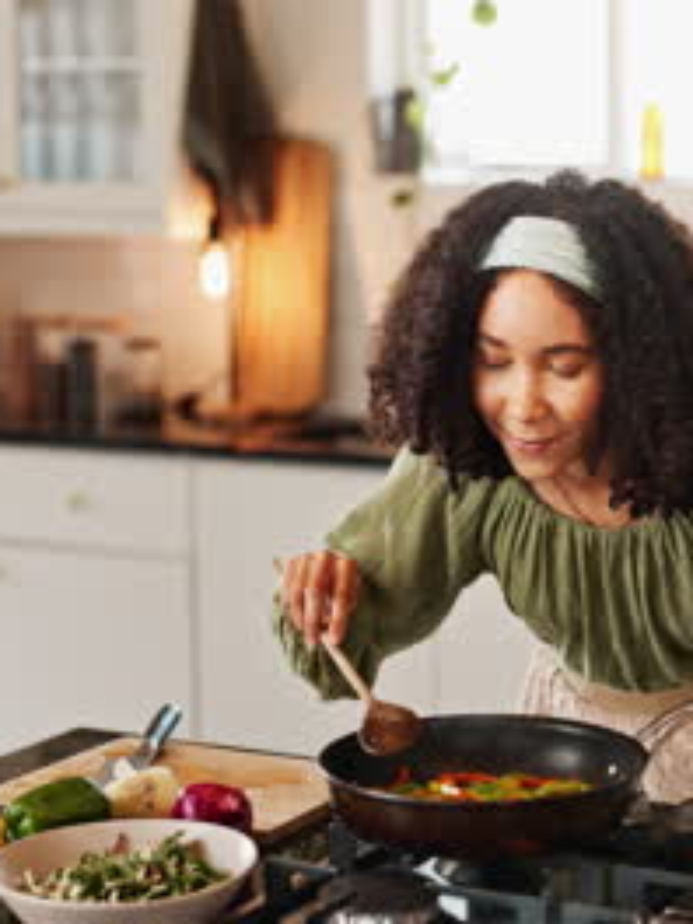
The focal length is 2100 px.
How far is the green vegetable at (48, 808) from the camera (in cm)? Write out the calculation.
Endpoints: (0, 817), (104, 794)
True size ~ 10.2 cm
Size in pixels = sqrt((104 - 0)**2 + (817 - 794)**2) = 107 px
Distance from the camera = focal length * true size / size in pixels = 2100 * 10.2 / 107 = 200.2 cm
